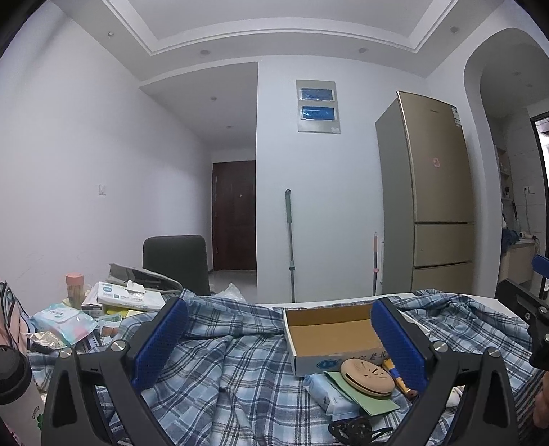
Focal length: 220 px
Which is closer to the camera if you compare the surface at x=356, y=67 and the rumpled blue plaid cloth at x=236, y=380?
rumpled blue plaid cloth at x=236, y=380
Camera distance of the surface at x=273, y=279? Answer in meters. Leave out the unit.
1.54
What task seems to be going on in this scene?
Loose items on a cloth-covered surface seem to be getting sorted or packed.
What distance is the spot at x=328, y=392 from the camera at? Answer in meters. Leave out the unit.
0.19
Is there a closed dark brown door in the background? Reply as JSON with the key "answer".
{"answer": "yes"}
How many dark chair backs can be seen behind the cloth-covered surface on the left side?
One chair back
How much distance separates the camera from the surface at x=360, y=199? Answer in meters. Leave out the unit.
1.52
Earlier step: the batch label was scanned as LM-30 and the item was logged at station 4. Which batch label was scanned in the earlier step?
LM-30
